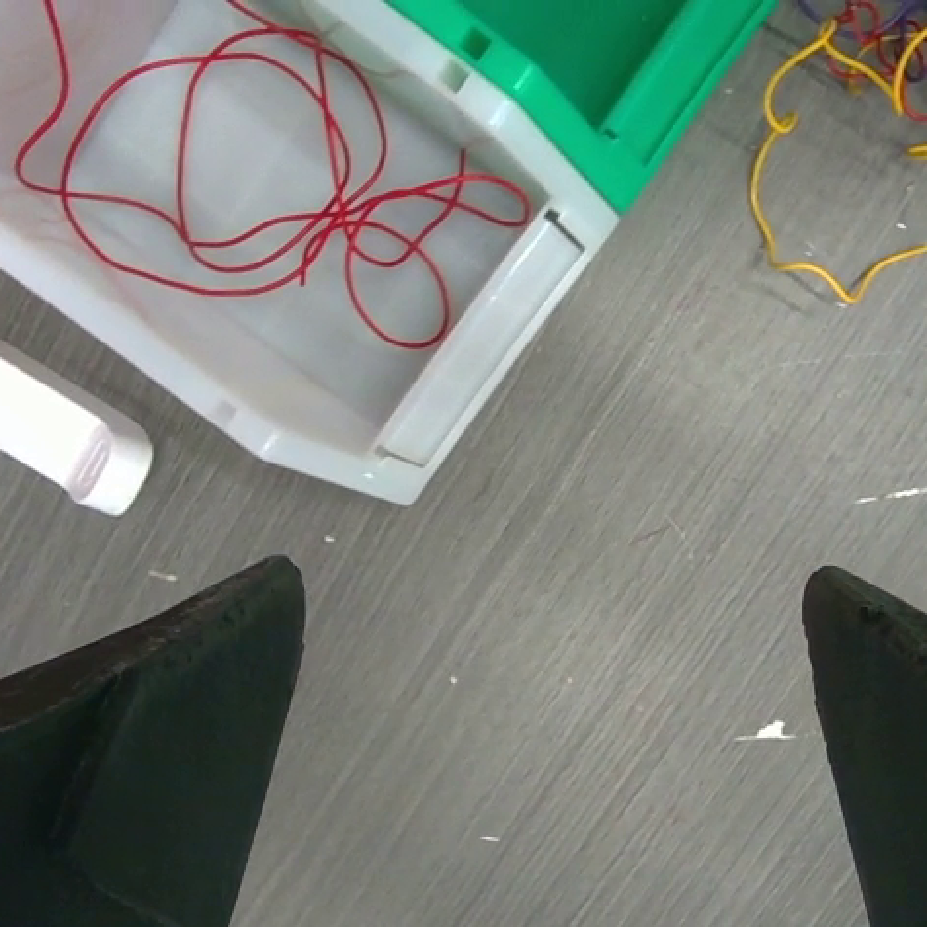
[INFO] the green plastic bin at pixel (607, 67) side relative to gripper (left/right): Right
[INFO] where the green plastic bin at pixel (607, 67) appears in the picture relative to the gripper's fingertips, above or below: Above
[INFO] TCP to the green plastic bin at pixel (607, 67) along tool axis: 21 centimeters
